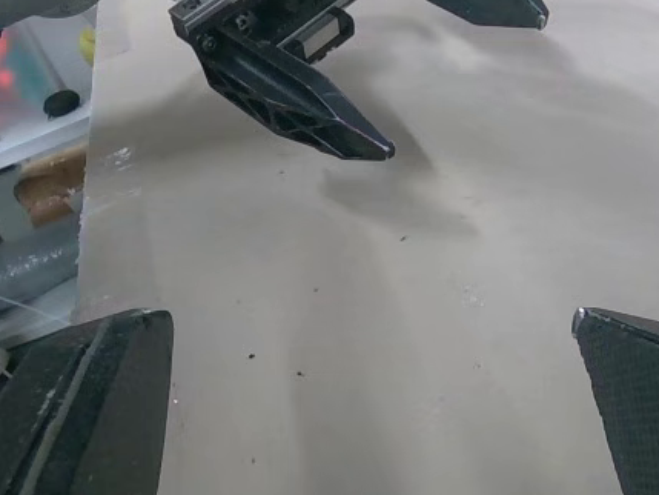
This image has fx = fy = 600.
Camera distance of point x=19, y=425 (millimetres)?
60
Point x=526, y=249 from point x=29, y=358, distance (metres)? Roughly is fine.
0.15
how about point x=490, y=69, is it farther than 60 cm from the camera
No
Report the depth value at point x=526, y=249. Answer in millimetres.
182
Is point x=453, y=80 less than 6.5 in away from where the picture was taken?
No
